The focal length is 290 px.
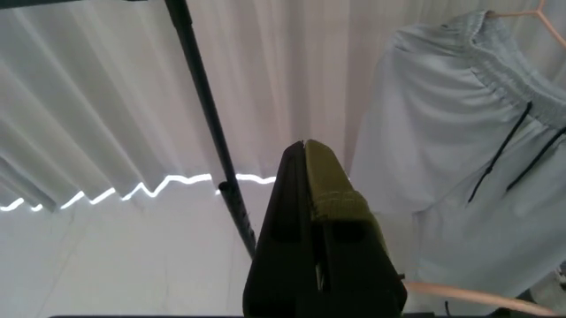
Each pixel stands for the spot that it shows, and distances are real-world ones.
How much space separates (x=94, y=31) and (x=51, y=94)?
1.188ft

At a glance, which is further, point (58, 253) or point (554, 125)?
point (58, 253)

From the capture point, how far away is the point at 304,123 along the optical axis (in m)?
1.345

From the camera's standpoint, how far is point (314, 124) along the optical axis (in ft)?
4.434

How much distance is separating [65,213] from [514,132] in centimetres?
189.2

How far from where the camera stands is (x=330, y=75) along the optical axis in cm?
115.9

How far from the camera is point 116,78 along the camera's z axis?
1.160 meters

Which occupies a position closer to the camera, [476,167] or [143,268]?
[476,167]

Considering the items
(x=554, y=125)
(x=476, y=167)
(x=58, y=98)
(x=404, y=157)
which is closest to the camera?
(x=554, y=125)

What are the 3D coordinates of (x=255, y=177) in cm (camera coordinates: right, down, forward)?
(-13.7, 8.9, 157.9)

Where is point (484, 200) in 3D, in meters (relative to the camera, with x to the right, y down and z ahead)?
(0.356, 0.070, 0.496)

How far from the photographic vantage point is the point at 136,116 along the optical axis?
1303 millimetres

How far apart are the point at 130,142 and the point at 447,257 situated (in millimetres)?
1360

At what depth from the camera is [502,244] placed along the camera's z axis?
516 mm

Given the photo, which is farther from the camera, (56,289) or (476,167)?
(56,289)

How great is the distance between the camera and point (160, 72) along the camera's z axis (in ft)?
3.742

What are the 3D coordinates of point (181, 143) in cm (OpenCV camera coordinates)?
(-48.8, -8.7, 142.6)

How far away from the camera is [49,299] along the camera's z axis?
1217 mm

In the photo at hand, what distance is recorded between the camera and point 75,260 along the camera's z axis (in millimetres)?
1336

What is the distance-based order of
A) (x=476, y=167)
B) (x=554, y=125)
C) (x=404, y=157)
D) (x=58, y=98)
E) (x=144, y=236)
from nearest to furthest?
(x=554, y=125) < (x=476, y=167) < (x=404, y=157) < (x=58, y=98) < (x=144, y=236)

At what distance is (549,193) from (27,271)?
1.858 metres

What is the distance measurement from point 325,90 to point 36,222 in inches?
64.11

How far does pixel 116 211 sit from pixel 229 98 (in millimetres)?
879
